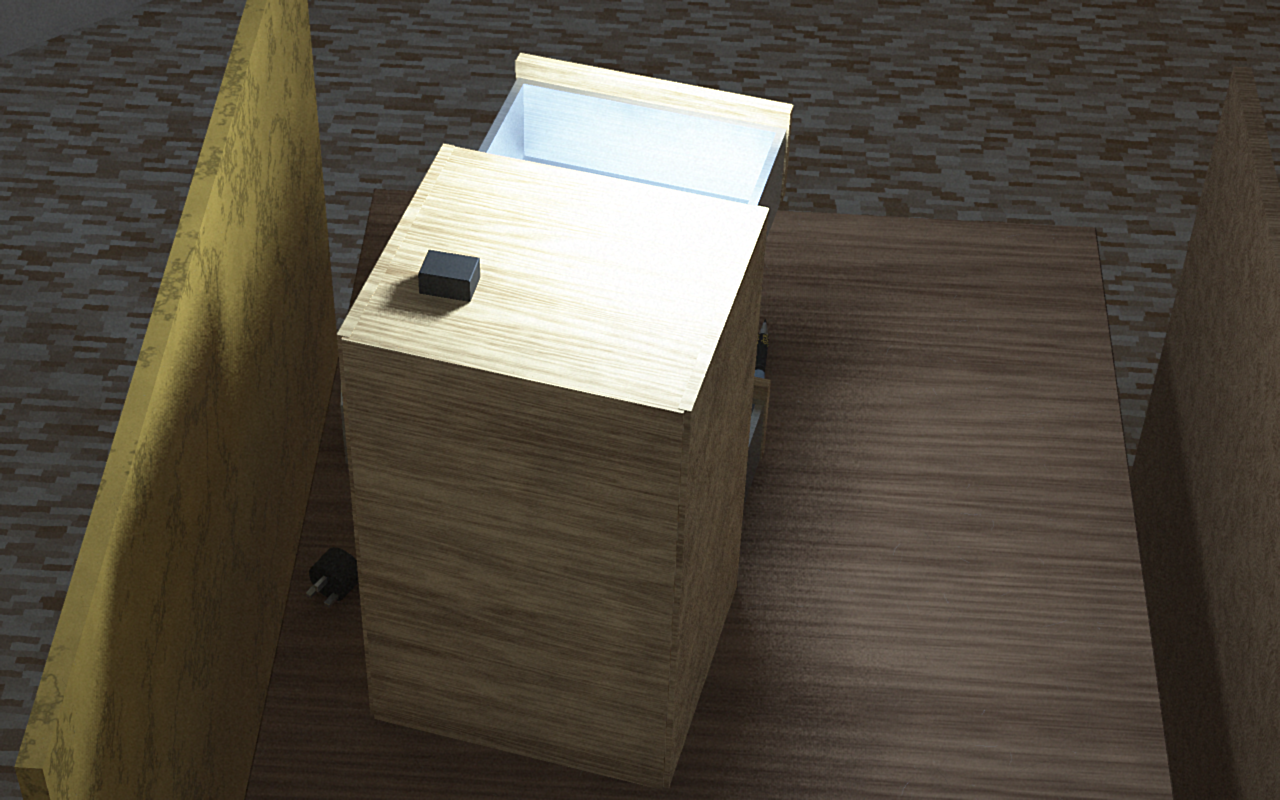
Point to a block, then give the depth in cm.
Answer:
[449,275], 184.4 cm

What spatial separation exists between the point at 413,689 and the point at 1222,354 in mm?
986

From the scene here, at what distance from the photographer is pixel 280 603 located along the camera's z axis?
101.96 inches

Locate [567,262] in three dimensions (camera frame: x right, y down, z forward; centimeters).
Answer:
(-5.9, -11.2, 189.4)

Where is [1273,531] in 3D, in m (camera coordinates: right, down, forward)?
(0.619, 0.128, 2.263)

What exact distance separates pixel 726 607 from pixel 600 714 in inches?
9.19

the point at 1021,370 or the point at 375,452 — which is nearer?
the point at 375,452

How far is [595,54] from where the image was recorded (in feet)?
14.577

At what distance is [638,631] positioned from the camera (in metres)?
1.965

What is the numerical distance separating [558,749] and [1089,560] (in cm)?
58.8

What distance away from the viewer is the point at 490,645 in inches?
80.10

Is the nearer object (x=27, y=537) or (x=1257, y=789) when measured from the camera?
(x=1257, y=789)

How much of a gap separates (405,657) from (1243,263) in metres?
0.998

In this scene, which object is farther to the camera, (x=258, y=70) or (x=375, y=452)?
(x=258, y=70)

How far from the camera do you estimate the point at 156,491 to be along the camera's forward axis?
76.56 inches

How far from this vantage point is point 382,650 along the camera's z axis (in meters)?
2.083

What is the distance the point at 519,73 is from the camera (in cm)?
212.2

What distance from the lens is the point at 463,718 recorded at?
211.9 centimetres
